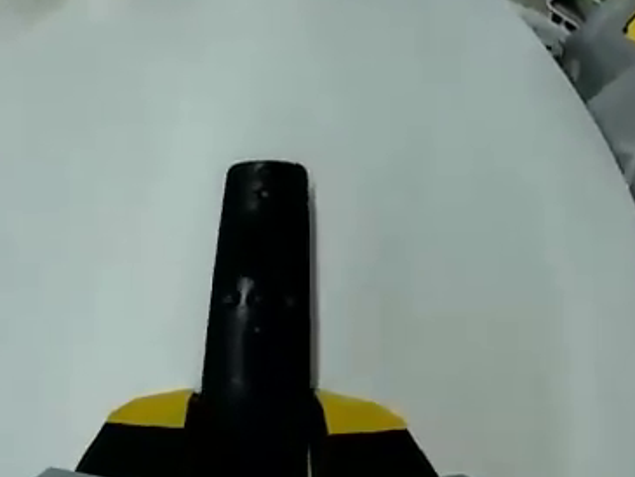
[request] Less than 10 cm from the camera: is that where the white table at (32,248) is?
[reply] No.
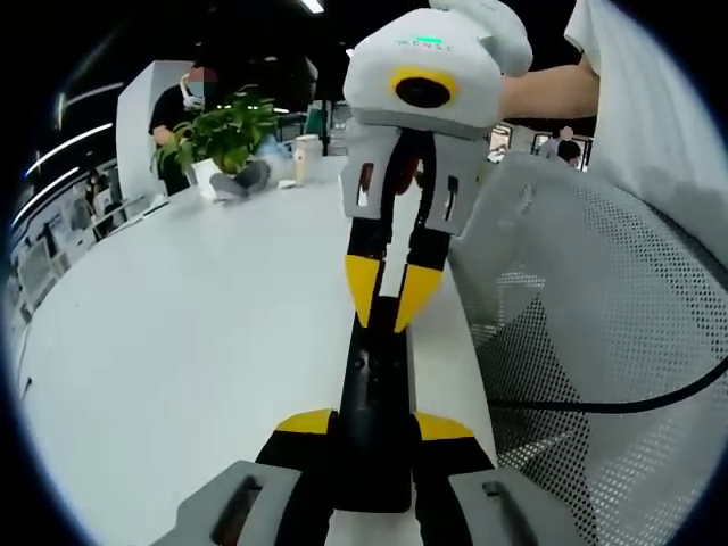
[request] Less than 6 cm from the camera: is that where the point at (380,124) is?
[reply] No.
